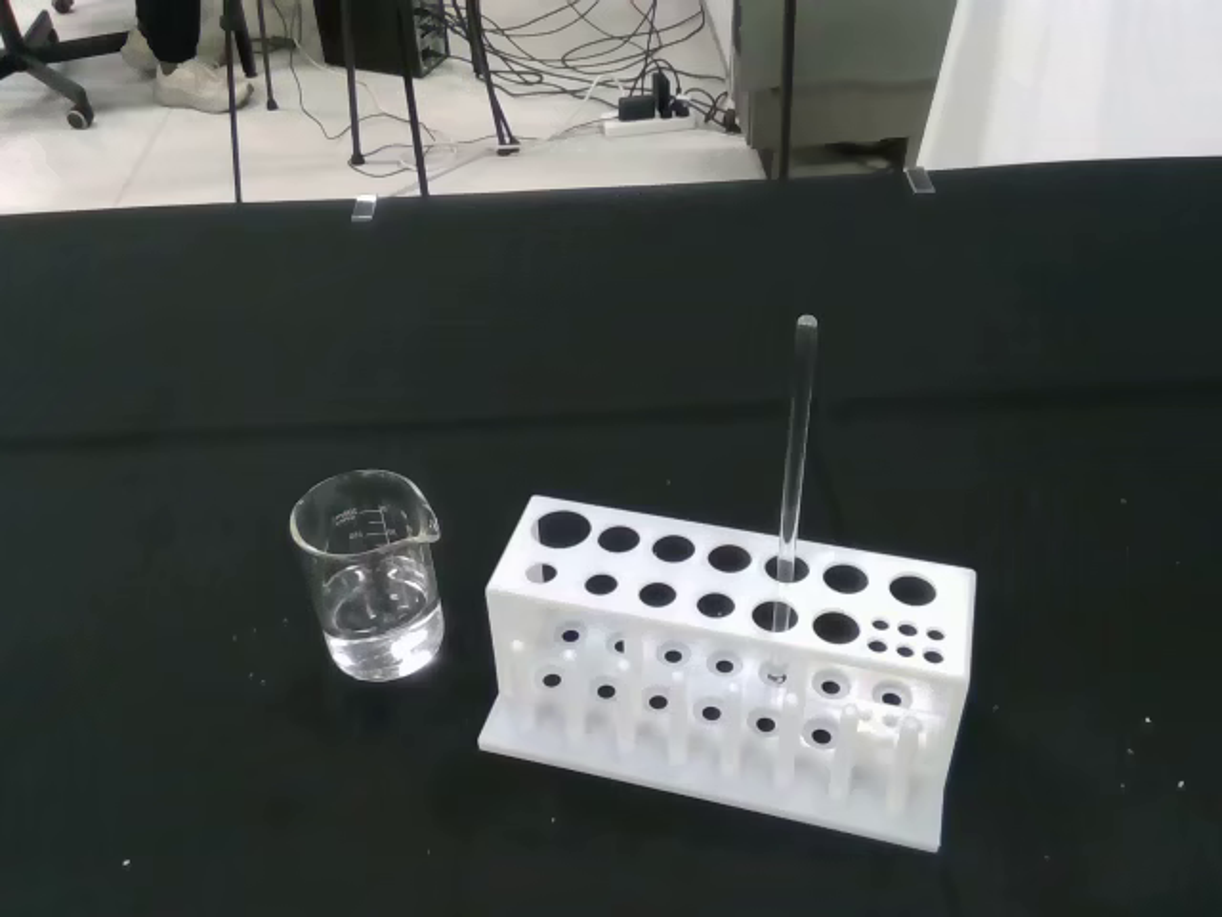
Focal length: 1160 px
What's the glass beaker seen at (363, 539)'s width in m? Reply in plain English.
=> Best guess: 0.062m.
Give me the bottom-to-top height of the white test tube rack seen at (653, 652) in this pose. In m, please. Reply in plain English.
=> Its top is 0.090m up.
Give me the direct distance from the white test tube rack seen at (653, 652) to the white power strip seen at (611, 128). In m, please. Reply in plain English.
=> Roughly 2.373m in a straight line.
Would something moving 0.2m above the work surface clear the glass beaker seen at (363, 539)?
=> Yes.
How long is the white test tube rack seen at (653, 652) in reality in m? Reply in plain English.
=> That's around 0.226m.
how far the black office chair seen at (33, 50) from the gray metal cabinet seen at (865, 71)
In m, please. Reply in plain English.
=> Somewhere around 2.187m.
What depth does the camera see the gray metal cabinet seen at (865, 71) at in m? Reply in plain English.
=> Close to 2.355m.
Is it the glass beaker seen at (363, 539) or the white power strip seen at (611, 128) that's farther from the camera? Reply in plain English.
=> The white power strip sits farther back.
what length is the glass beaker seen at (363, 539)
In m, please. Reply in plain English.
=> I'd guess 0.112m.
